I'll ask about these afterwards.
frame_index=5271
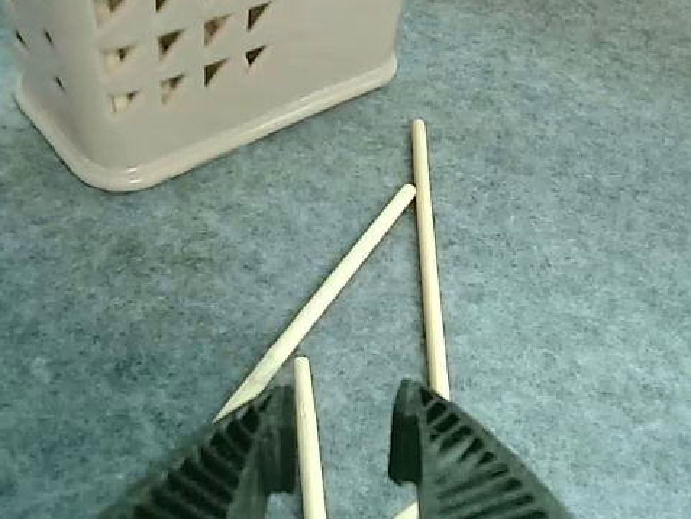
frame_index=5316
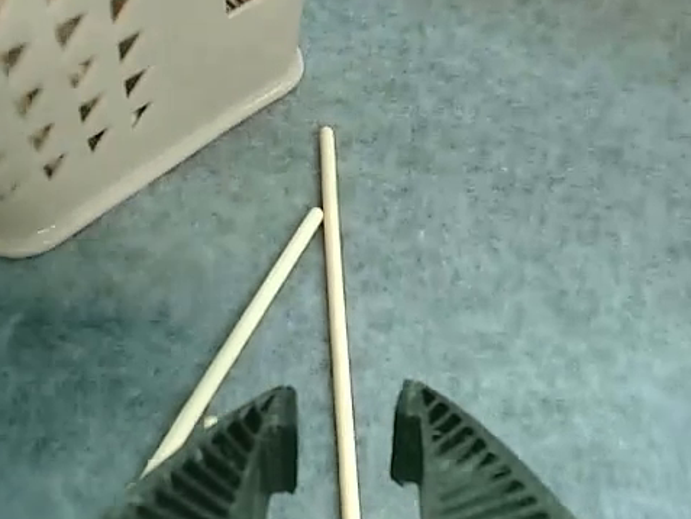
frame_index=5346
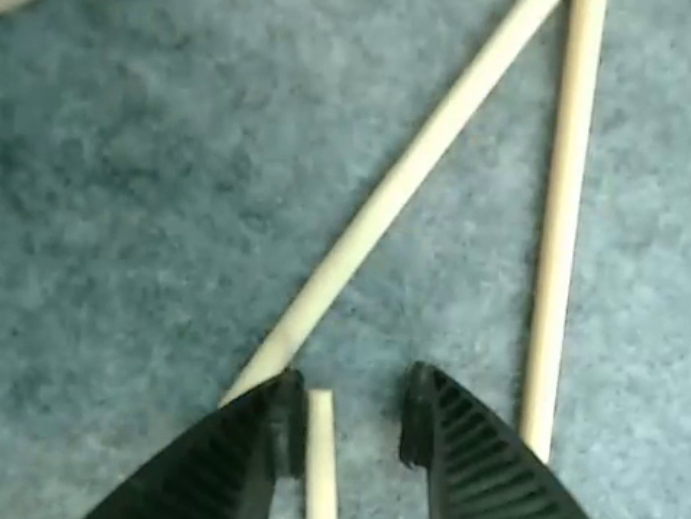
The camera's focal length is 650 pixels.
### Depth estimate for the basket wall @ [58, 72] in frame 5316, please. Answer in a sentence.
Looking through the camera, the basket wall @ [58, 72] in frame 5316 is about 18.5 cm away.

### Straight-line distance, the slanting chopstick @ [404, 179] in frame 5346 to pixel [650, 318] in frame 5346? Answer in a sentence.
Measured point to point, the slanting chopstick @ [404, 179] in frame 5346 and pixel [650, 318] in frame 5346 are 6.1 cm apart.

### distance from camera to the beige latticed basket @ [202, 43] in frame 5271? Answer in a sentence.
The distance between the lens and the beige latticed basket @ [202, 43] in frame 5271 is 21.8 cm.

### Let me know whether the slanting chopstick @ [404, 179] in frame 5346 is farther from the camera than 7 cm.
Yes.

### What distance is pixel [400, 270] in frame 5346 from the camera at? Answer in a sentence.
In camera coordinates, pixel [400, 270] in frame 5346 has a depth of 13.7 cm.

